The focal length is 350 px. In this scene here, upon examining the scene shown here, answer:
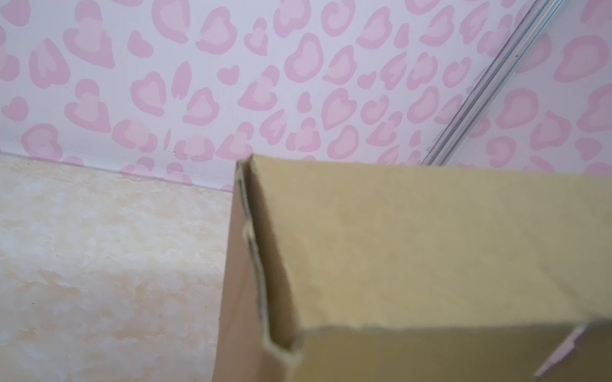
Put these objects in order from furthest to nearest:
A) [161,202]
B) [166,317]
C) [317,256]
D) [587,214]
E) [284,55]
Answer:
[284,55]
[161,202]
[166,317]
[587,214]
[317,256]

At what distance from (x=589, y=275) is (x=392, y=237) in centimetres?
3.9

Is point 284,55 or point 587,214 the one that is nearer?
point 587,214

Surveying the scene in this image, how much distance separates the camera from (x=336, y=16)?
0.620 meters

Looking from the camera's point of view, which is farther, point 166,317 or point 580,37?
point 580,37

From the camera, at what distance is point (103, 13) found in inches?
17.75

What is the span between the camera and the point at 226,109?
0.605 meters

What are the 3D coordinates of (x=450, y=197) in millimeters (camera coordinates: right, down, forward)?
(32, 2, 91)

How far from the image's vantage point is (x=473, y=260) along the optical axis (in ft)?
0.245

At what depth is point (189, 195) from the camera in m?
0.578

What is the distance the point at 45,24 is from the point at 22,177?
19.5cm

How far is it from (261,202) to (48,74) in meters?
0.539

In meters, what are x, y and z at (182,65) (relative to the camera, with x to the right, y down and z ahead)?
(-0.195, -0.182, 0.534)

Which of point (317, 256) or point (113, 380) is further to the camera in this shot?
point (113, 380)

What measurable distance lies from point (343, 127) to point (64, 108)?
506 mm

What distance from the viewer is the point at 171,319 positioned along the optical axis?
361 mm

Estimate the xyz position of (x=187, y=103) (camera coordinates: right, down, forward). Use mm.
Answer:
(-199, -136, 566)

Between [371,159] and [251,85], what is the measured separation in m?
0.333

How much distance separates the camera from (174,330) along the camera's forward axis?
0.352 metres

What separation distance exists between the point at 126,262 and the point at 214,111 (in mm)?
299

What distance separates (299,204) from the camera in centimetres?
7.6

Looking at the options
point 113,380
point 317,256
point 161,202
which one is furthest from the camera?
point 161,202

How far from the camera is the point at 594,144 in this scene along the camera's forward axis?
0.706m
